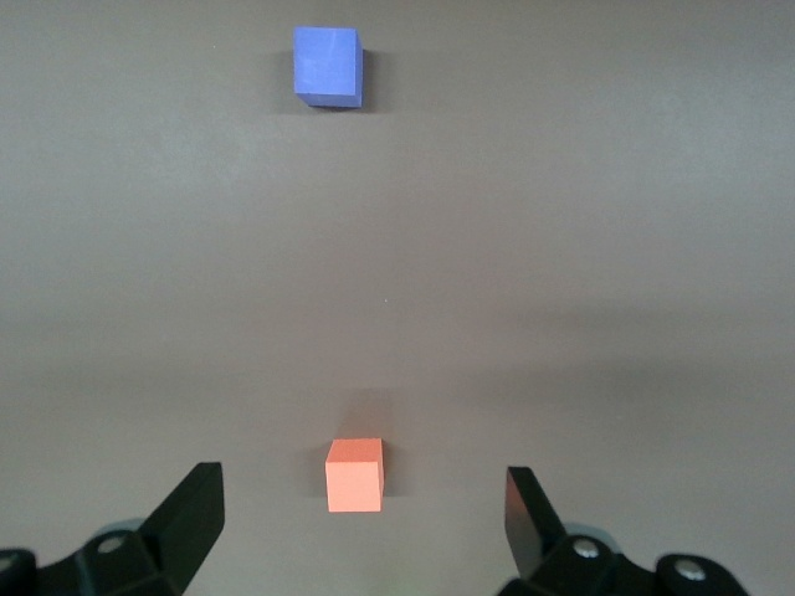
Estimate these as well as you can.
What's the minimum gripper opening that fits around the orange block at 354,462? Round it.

0.07 m.

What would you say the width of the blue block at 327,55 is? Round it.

0.06 m.

